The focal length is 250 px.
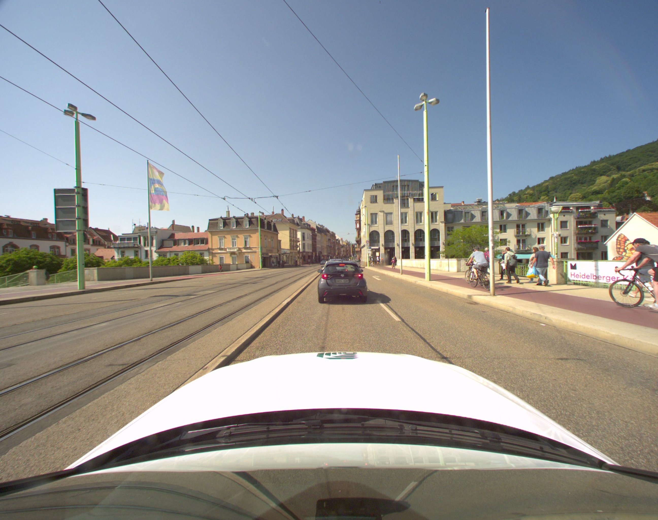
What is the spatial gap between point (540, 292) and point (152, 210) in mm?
26152

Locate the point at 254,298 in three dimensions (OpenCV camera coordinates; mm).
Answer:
(-3033, 1535, 9472)

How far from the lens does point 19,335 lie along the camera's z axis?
17.4 feet

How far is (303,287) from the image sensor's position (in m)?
12.9

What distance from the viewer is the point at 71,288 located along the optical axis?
15.8 m

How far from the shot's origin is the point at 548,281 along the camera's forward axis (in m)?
10.2

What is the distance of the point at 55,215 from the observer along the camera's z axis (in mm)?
15026

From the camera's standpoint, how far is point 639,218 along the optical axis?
33396 mm

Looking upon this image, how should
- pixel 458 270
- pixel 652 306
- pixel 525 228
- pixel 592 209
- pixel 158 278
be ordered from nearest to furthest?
1. pixel 652 306
2. pixel 458 270
3. pixel 158 278
4. pixel 592 209
5. pixel 525 228

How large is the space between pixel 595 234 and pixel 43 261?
322ft

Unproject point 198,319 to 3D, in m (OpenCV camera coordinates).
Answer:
(-3.45, 1.54, 6.30)

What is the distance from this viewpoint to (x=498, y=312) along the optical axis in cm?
690

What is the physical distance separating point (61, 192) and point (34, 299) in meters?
7.03

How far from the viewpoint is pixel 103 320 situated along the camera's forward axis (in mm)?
6568

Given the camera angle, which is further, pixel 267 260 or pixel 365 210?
pixel 267 260

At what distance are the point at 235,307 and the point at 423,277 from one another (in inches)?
512

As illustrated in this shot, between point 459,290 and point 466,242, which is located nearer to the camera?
point 459,290

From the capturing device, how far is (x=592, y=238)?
43668mm

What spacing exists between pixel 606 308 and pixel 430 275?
39.0ft

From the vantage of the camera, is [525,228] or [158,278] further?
[525,228]

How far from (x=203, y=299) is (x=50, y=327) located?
4246 millimetres

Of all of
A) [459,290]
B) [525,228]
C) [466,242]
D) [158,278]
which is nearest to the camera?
[459,290]

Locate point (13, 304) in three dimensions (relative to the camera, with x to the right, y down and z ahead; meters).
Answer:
(-14.26, 2.03, 10.98)
